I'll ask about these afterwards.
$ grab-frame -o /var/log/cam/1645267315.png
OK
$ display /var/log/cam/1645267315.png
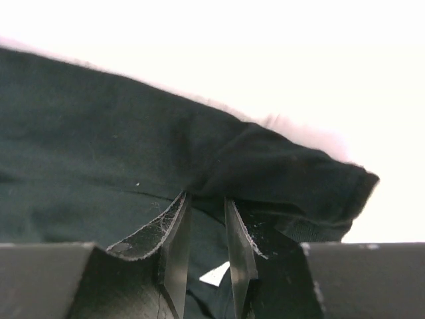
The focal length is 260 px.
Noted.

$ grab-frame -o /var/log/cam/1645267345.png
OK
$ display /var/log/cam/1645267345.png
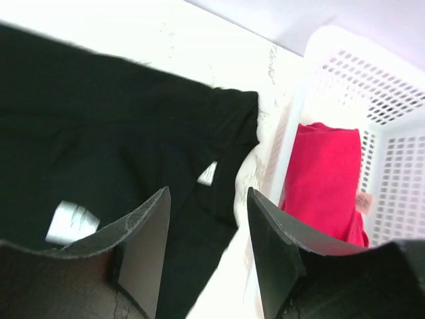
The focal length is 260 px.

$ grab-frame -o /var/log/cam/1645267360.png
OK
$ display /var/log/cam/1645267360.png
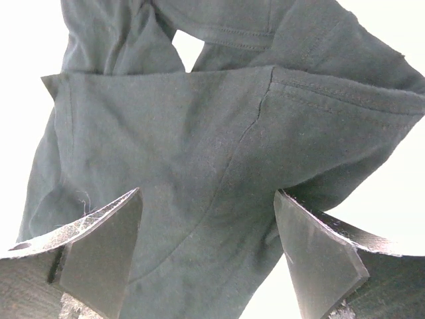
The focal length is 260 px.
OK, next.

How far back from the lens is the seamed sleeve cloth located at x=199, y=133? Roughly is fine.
It's about 16 cm away.
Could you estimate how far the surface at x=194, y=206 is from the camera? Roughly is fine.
About 16 cm.
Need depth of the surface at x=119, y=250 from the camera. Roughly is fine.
11 cm, roughly.
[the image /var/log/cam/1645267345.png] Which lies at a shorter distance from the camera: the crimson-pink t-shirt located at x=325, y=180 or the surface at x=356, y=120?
Pretty sure it's the crimson-pink t-shirt located at x=325, y=180.
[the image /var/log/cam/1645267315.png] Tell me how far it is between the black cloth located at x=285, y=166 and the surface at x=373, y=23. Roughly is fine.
It comes to 7 cm.
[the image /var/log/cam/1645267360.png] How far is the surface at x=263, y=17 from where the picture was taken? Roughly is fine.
14 cm.
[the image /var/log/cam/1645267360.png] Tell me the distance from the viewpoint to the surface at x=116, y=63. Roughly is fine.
19 cm from the camera.
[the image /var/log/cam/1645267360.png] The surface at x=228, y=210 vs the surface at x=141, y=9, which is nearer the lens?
The surface at x=228, y=210, it seems.
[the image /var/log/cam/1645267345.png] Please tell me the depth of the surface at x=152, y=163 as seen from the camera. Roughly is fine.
Close to 33 cm.
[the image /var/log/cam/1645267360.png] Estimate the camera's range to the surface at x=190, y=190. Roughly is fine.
That's 16 cm.
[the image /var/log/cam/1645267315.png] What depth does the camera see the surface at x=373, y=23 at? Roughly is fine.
Roughly 10 cm from the viewpoint.
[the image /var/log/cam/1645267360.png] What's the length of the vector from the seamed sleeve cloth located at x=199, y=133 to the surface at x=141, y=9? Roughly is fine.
The distance is about 10 cm.
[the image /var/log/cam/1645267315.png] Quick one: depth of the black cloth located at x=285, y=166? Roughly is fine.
Approximately 13 cm.
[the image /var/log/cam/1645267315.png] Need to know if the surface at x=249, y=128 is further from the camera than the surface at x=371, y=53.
yes
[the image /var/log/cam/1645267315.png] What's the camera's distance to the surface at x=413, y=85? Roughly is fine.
It's 10 cm away.
